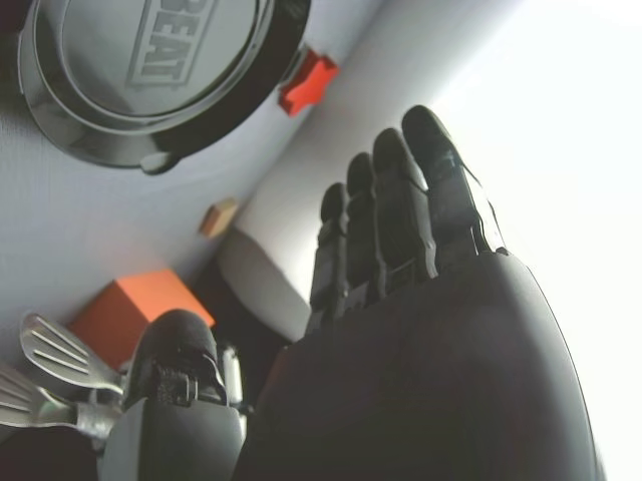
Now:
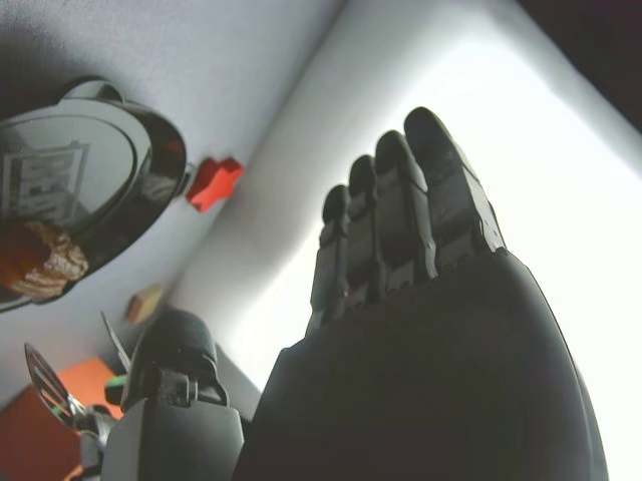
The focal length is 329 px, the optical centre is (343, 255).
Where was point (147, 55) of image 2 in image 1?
out of view
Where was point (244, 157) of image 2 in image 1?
[339, 56]
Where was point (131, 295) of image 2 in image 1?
[210, 205]
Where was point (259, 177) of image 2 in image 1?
[346, 87]
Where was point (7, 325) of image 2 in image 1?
[108, 204]
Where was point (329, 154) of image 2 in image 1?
[429, 60]
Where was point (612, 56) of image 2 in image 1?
out of view
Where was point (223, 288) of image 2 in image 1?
[292, 210]
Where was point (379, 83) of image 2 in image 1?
out of view
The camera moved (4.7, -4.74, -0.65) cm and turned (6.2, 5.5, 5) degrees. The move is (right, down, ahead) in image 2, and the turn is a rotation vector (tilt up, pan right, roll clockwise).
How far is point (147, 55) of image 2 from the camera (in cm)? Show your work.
In image 1: out of view, so can't triangulate
Estimated depth ≈ 16.2 cm
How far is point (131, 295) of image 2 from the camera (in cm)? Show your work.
In image 1: (210, 205)
Lens distortion: small
With the camera's turn undone = (210, 205) rotated by (-6.2, -5.5, -5) degrees = (171, 253)
Shift in y = 253 − 295 = -42 px
Pixels from centre = 253 − 255 = -2 px
Depth = (focal length × move down − pixels from centre × move ahead) ÷ shift = (329 × (-4.74) − (-2) × (-0.65)) ÷ (-42) = (-1559.46 − 1.3) ÷ (-42) = -1560.76 ÷ (-42) = 37.2 cm
